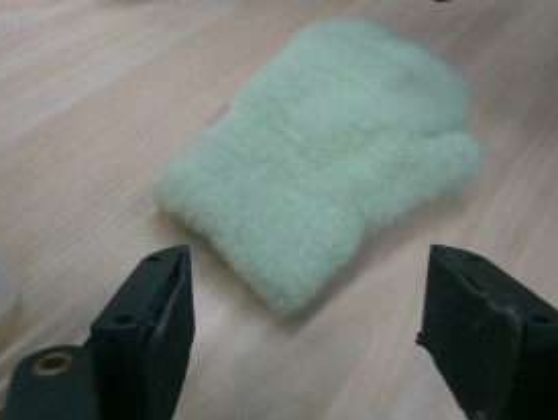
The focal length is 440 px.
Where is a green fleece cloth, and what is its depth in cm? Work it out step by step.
Position in the image: (339, 143)
Opposite edges: (251, 83), (389, 221)
Apparent size = sqrt((389 - 251)**2 + (221 - 83)**2) = 195 px
Real size ~ 6.3 cm
Depth = focal length * real size / apparent size = 440 * 6.3 / 195 = 14.2 cm
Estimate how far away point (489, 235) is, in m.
0.16
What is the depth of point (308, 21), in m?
0.20
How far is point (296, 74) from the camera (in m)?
0.15
